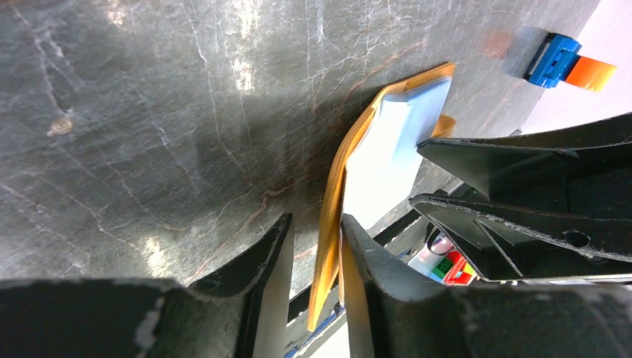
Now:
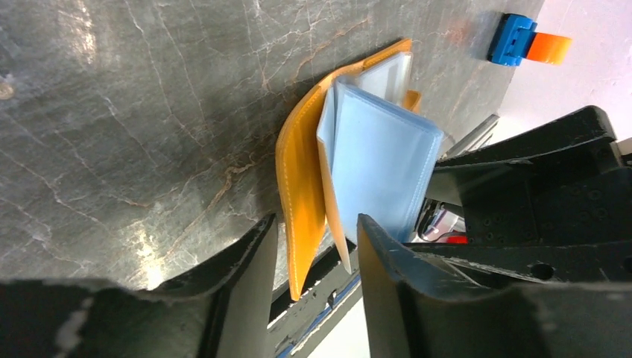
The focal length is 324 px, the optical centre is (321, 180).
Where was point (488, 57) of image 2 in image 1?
[525, 76]
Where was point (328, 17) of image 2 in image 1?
[386, 41]
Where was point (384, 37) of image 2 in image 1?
[434, 59]
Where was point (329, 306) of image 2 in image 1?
[334, 313]
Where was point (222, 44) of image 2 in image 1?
[280, 71]
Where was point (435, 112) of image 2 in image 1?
[466, 130]
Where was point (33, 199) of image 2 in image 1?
[77, 229]
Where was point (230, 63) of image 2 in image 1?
[285, 89]
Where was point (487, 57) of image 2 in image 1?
[524, 76]
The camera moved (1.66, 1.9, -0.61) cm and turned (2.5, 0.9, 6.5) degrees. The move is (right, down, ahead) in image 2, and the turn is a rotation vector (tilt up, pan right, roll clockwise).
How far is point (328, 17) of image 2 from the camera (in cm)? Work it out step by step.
In image 1: (386, 41)
Lens distortion: small
With the camera's turn undone = (386, 41) rotated by (-2.5, -0.9, -6.5) degrees = (365, 52)
Parallax in x = 365 - 328 = 37 px
Pixels from centre = 365 - 321 = 44 px
Depth = (focal length * move right - pixels from centre * move ahead) / parallax = (324 * 1.66 - 44 * (-0.61)) / 37 = (537.84 - (-26.84)) / 37 = 564.68 / 37 = 15.3 cm
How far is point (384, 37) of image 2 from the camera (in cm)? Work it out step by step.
In image 1: (434, 59)
Lens distortion: small
With the camera's turn undone = (434, 59) rotated by (-2.5, -0.9, -6.5) degrees = (413, 64)
Parallax in x = 413 - 384 = 29 px
Pixels from centre = 413 - 321 = 92 px
Depth = (focal length * move right - pixels from centre * move ahead) / parallax = (324 * 1.66 - 92 * (-0.61)) / 29 = (537.84 - (-56.12)) / 29 = 593.96 / 29 = 20.5 cm
